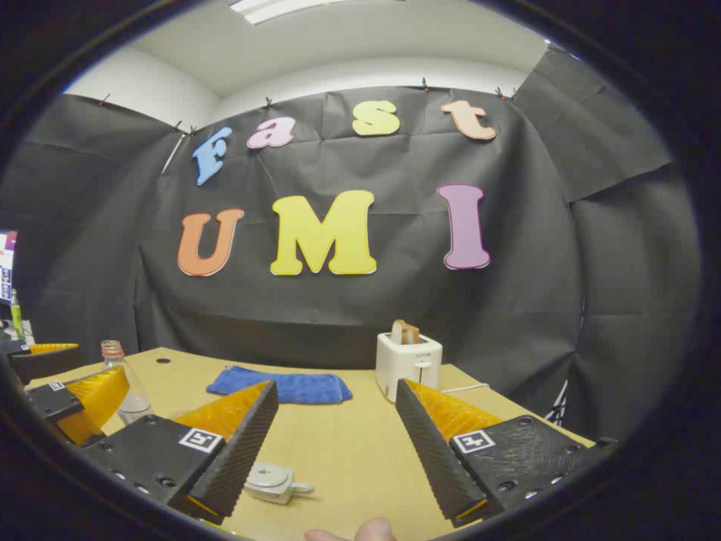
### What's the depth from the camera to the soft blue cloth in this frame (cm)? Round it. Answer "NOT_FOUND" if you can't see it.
About 51 cm

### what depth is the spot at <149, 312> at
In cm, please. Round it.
About 74 cm

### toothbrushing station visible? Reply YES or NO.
NO

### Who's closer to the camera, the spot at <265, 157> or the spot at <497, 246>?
The spot at <497, 246>

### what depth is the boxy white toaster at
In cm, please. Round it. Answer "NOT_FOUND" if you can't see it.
About 47 cm

